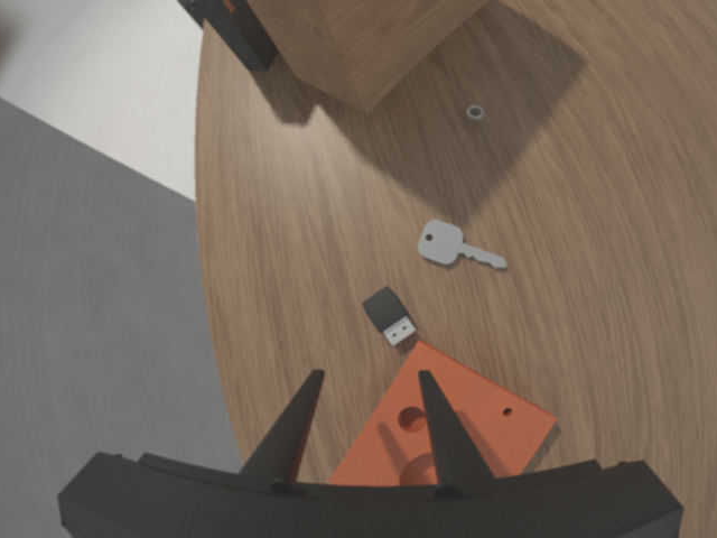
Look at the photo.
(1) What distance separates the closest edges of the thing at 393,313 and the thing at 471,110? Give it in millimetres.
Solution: 110
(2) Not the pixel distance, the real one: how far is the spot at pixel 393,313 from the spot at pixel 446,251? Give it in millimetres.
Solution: 42
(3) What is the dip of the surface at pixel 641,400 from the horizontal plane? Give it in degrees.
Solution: 0
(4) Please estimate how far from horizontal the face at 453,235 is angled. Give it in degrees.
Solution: 0
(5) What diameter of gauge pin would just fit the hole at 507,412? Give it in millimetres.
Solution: 5
